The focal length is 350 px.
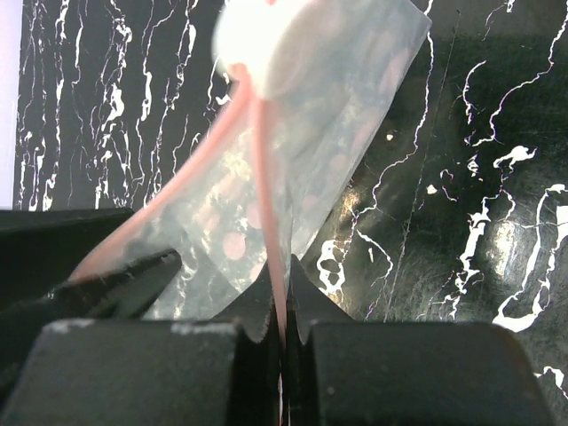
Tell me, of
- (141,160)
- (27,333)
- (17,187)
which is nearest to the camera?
(27,333)

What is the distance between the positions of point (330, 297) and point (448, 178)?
12.9cm

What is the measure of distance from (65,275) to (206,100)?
24.1cm

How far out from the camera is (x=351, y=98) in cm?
18.0

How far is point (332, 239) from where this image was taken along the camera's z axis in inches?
11.09

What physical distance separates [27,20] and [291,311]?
2.073 feet

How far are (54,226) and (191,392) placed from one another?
121 mm

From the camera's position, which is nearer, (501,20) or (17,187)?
(501,20)

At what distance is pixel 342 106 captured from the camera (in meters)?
0.181

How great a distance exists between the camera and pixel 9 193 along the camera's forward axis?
54.5 cm

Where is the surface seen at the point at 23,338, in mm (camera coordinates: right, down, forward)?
(-65, 30, 85)

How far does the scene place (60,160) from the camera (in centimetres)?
47.0

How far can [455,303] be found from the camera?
0.240m

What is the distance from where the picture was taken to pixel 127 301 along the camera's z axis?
0.406 ft

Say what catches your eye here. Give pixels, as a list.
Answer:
- pink zipper [267, 195]

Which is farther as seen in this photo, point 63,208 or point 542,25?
point 63,208

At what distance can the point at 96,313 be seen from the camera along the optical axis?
0.106 meters

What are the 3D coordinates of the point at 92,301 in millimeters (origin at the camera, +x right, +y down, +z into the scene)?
(-59, 26, 105)
